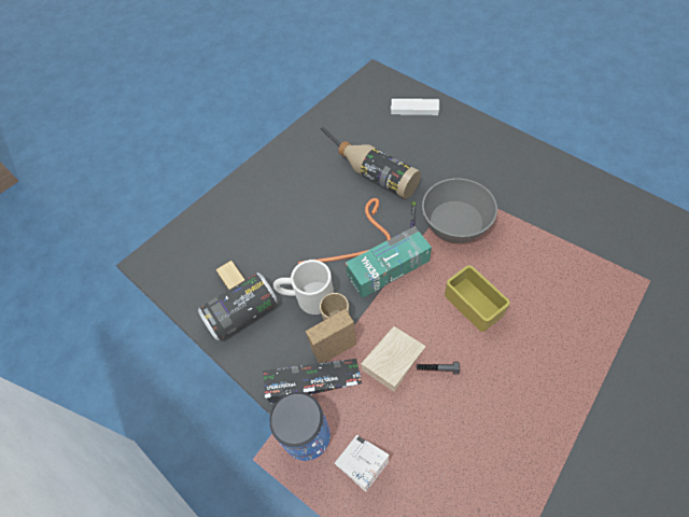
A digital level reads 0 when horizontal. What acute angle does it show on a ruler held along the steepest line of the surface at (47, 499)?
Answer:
about 90°
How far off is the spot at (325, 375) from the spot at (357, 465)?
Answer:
about 15.0 centimetres
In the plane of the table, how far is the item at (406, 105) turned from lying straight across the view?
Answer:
about 6°
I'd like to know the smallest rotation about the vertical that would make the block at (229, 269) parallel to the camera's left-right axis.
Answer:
about 55°
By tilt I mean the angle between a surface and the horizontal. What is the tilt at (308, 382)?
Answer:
about 13°
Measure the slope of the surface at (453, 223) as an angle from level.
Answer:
about 0°
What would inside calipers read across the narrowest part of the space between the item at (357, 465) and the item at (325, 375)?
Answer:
about 7.7 centimetres
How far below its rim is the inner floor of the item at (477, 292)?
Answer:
about 4.0 centimetres
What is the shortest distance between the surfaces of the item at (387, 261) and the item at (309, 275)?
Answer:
about 3.7 centimetres
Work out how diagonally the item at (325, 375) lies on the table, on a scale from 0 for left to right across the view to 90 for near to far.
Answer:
about 11°
